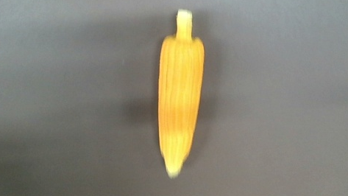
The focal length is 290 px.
In reality, the corn at <179, 94> is 5cm wide.
Relative to the camera, the corn at <179, 94> sits at a depth of 33cm.
